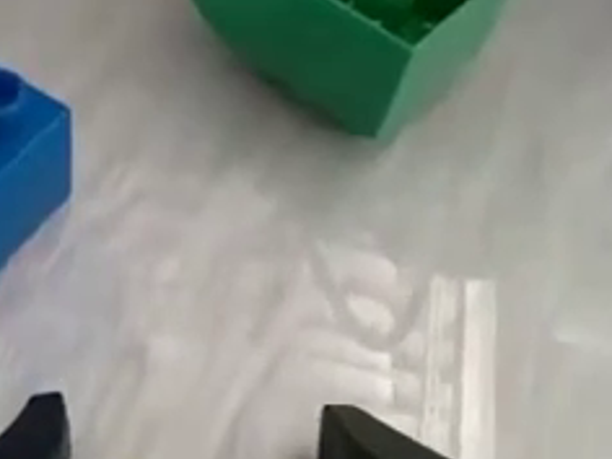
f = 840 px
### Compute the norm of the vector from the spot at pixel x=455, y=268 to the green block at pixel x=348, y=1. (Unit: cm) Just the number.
4.3

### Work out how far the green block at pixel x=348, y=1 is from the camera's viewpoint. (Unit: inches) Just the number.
5.4

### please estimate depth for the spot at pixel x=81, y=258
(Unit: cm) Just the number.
12.0

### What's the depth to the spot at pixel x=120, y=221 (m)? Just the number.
0.125

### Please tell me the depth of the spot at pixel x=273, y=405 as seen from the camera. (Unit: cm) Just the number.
11.3

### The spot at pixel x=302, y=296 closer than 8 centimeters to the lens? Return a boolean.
false

